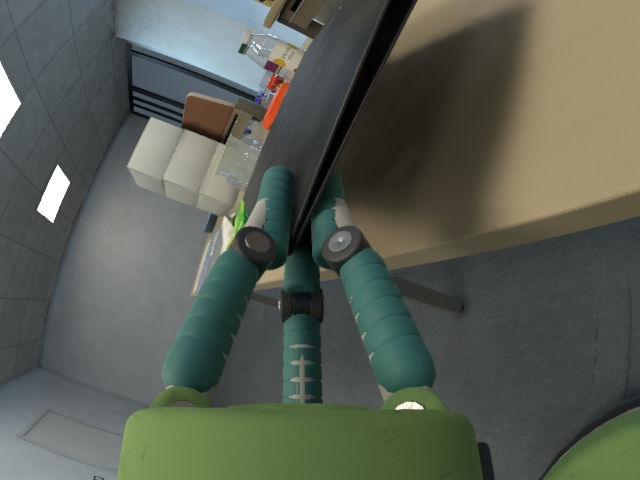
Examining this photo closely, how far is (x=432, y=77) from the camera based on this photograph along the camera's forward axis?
8.50 inches

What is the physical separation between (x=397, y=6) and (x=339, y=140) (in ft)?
0.29

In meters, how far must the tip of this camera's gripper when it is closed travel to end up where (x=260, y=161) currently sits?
0.23

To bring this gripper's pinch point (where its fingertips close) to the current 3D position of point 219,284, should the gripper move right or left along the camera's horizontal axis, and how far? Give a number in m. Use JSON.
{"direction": "left", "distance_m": 0.018}

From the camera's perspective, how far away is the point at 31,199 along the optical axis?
212.9 cm

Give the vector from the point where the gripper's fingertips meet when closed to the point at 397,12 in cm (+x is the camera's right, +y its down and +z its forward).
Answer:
(4.5, -9.4, -1.3)

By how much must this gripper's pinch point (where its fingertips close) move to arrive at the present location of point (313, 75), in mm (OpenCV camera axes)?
(3, -104, 71)

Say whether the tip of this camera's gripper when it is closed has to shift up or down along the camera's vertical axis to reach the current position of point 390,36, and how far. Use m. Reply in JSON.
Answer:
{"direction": "up", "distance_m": 0.071}

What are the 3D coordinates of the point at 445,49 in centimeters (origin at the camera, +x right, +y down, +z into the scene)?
(10.6, -16.1, 20.9)

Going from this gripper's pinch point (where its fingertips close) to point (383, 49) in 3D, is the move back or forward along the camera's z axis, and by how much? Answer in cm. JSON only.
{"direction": "back", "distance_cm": 2.0}

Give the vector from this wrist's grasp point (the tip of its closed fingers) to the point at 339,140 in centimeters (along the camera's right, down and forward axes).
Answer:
(1.5, -2.1, -2.0)

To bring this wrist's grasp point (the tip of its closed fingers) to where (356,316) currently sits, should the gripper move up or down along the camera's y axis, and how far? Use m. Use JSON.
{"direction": "down", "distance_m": 0.035}

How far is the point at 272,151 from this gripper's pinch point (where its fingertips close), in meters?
0.15

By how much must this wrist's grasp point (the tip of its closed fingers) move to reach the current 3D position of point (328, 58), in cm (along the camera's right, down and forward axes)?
(1.3, -9.9, 4.0)

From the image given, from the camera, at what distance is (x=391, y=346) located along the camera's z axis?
0.06m

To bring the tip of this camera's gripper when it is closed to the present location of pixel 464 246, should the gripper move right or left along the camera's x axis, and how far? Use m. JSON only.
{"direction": "right", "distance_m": 0.087}

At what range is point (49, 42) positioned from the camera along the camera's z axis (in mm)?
1391

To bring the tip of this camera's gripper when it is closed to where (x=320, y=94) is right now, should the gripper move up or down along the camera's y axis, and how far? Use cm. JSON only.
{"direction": "up", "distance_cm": 6.0}
